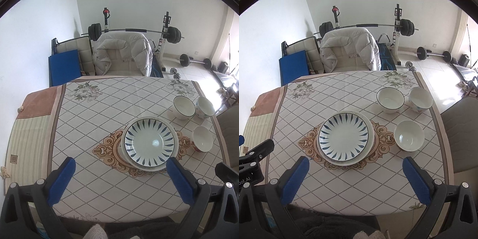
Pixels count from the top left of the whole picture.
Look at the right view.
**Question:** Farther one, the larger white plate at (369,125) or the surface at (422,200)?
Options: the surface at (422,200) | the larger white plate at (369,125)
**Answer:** the larger white plate at (369,125)

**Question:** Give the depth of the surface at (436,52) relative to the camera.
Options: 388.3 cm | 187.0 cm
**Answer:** 187.0 cm

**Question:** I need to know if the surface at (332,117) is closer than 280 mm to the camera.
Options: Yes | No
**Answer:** No

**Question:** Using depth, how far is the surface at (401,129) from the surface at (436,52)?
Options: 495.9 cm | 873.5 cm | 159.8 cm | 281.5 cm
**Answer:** 281.5 cm

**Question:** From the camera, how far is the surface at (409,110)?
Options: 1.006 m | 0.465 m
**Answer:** 0.465 m

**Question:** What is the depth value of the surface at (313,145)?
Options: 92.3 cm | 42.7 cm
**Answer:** 42.7 cm

